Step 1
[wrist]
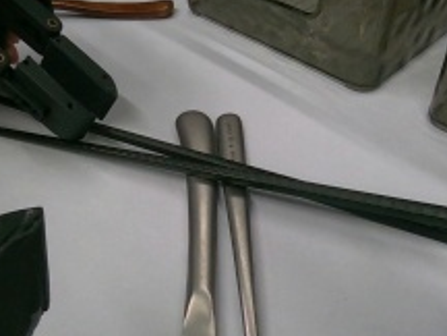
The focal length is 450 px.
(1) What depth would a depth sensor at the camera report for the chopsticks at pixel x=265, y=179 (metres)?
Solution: 0.191
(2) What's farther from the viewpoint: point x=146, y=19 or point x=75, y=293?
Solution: point x=146, y=19
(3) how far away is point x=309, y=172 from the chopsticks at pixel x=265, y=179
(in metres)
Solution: 0.024
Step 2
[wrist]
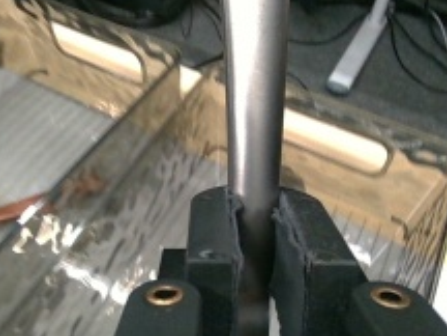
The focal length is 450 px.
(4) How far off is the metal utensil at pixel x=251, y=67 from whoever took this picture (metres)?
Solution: 0.084
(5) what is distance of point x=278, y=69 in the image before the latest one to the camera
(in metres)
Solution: 0.259
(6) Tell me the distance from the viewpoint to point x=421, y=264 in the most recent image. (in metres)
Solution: 0.228
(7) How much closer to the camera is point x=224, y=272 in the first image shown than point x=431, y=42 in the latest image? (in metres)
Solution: 1.308
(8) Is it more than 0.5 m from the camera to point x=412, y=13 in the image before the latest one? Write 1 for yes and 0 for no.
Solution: 0
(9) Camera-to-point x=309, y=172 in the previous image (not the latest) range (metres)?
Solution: 0.203
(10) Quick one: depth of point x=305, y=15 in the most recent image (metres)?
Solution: 1.571
